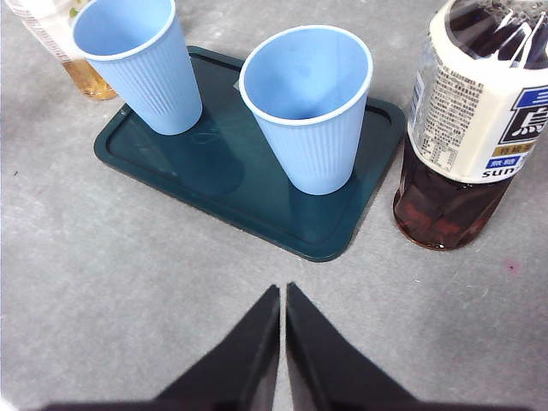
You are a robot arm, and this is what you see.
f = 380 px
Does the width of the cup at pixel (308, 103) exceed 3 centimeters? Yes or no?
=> yes
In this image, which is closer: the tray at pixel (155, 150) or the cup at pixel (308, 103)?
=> the cup
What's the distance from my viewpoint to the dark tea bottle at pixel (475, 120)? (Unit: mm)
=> 162 millimeters
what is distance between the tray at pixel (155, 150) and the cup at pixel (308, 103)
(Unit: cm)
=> 15.5 centimeters
